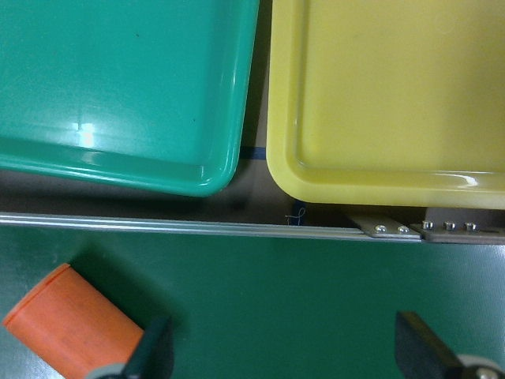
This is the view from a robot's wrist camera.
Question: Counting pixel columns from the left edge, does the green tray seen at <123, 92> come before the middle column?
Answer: yes

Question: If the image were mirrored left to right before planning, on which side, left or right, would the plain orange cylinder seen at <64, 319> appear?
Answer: right

